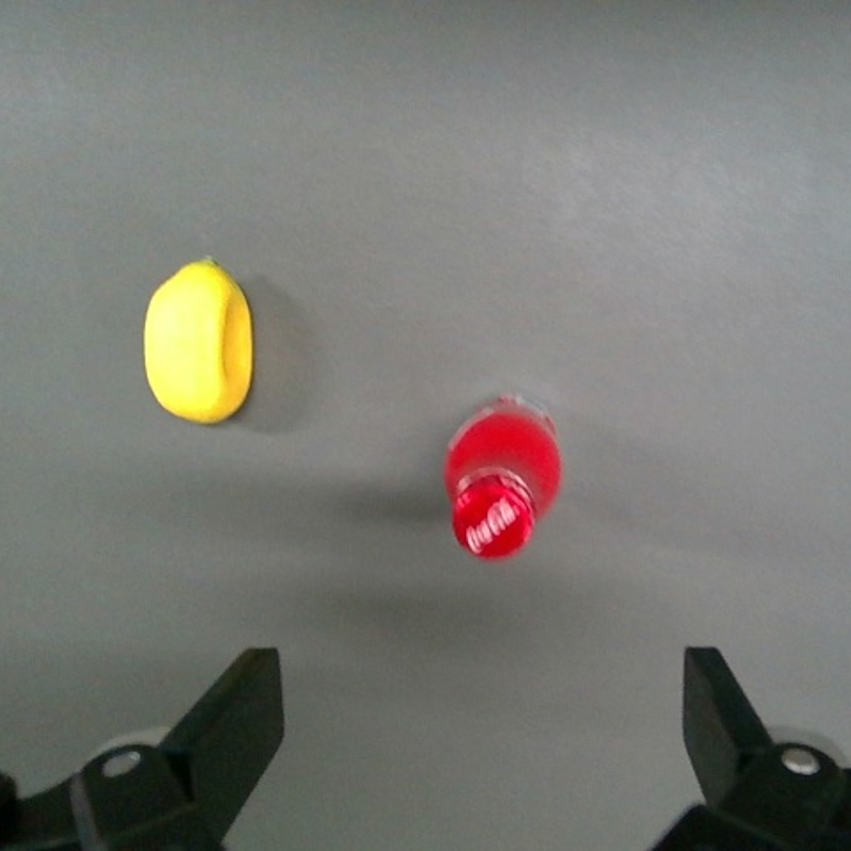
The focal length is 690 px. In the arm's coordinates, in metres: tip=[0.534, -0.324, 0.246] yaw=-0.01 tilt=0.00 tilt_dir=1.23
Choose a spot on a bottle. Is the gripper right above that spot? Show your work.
Bottle: at (511, 500)
Going straight down, the gripper lands at: (487, 567)
Offset right in the picture ≈ 0.009 m
Offset up in the picture ≈ 0.020 m
Picture right, in the arm's axes = (cos(yaw), sin(yaw)) = (cos(-0.01), sin(-0.01)) = (1.000, -0.010)
Picture up, in the arm's axes = (-sin(yaw), cos(yaw)) = (0.010, 1.000)
Move = offset right × picture right + offset up × picture up = 0.009 × (1.000, -0.010) + 0.020 × (0.010, 1.000) = (0.009, 0.020) m
Target = tip + move = (0.534, -0.324) + (0.009, 0.020) = (0.543, -0.304) m
Distance to move = √(0.009² + 0.020²) = 0.022 m
Lined up (within 0.02 m)? 0.022 ≥ 0.02, so no
